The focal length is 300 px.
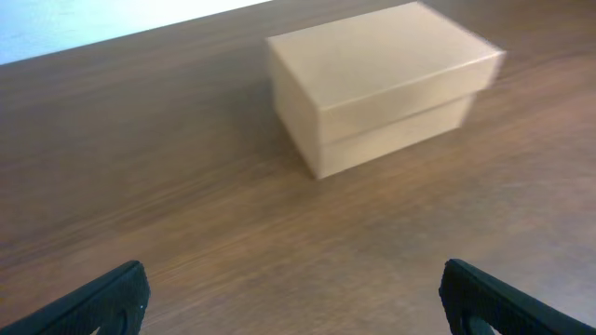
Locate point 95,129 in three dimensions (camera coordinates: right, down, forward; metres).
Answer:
(-0.269, -0.051, 0.397)

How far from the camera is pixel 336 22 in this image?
13.40 inches

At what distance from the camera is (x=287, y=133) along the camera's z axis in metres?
0.379

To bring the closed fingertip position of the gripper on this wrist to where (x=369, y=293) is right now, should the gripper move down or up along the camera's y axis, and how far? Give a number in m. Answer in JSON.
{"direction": "down", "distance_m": 0.073}

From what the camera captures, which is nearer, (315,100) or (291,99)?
(315,100)

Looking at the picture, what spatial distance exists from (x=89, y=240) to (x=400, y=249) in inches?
11.90

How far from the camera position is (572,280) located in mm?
257

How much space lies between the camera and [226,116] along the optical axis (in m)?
0.401

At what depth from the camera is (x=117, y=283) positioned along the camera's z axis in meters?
0.079

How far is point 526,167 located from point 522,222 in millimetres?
77

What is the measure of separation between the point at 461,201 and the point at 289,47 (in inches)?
9.34

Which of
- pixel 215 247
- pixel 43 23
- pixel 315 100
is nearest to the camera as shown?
pixel 315 100

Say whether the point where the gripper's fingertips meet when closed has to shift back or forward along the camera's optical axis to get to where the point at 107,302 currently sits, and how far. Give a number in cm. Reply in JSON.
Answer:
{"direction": "back", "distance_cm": 2.0}

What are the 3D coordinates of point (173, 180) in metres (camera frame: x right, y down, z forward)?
(-0.140, 0.014, 0.339)

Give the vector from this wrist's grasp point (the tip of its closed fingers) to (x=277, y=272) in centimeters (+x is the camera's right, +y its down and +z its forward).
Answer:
(-1.8, 5.9, 17.6)

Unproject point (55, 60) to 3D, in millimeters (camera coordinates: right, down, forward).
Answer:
(-411, -182, 506)

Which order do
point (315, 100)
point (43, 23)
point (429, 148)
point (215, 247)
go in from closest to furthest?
point (315, 100), point (215, 247), point (429, 148), point (43, 23)

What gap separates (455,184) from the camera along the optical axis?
0.321 metres

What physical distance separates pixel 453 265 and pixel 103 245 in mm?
316

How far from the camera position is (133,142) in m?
0.378

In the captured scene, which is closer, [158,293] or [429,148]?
[158,293]

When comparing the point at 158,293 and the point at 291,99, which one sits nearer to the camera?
the point at 158,293

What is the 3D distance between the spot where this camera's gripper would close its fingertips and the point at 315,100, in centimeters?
18.6

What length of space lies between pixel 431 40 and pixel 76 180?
1.374ft

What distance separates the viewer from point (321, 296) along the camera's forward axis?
25.7cm

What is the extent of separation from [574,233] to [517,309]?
1.007 ft

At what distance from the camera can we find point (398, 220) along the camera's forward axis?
299 millimetres
